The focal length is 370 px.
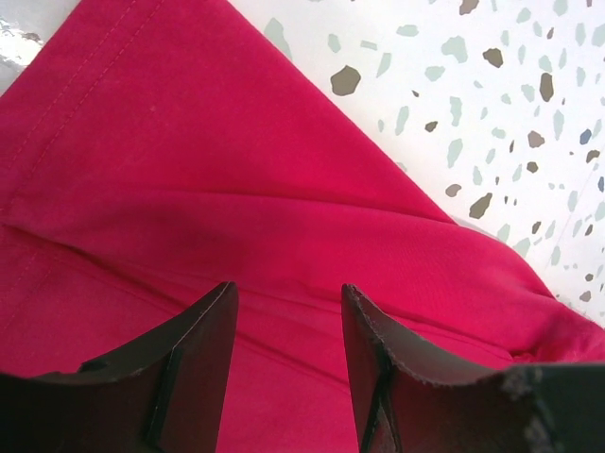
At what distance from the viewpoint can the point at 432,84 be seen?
8.76 inches

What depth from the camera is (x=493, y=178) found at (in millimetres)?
265

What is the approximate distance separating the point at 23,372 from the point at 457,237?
0.812 feet

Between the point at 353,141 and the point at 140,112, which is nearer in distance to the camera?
the point at 140,112

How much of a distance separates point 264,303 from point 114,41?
0.453ft

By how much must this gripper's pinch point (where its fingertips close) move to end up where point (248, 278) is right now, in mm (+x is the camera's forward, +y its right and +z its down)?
(44, -23, 1)

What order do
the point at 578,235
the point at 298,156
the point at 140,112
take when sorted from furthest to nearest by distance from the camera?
the point at 578,235 → the point at 298,156 → the point at 140,112

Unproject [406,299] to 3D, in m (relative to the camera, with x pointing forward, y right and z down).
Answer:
(0.247, 0.065, 0.047)

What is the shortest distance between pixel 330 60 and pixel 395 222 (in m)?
0.099

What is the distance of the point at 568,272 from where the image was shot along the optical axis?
0.338 metres

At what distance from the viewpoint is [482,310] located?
283 mm

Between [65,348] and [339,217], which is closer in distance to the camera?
[65,348]

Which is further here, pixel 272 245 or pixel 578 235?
pixel 578 235

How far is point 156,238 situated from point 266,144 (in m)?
0.068

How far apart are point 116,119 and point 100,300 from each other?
79mm

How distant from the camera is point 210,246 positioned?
0.584 ft

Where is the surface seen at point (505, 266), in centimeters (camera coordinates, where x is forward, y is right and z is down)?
(28.0, 15.1, 2.8)

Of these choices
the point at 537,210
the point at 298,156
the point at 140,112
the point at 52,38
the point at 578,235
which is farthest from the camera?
the point at 578,235

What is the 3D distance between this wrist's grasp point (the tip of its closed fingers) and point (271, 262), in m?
0.050

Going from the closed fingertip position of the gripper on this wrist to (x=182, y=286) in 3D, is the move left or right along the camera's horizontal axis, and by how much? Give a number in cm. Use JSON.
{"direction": "left", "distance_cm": 5.3}

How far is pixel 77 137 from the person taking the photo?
14.3 cm

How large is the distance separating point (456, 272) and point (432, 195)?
60mm

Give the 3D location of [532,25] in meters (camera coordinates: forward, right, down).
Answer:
(0.249, 0.153, -0.140)

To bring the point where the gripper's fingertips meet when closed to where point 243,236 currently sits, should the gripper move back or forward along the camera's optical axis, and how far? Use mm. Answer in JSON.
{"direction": "forward", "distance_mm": 37}

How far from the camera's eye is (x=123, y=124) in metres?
0.151

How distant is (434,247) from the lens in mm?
247

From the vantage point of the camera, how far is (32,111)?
135 millimetres
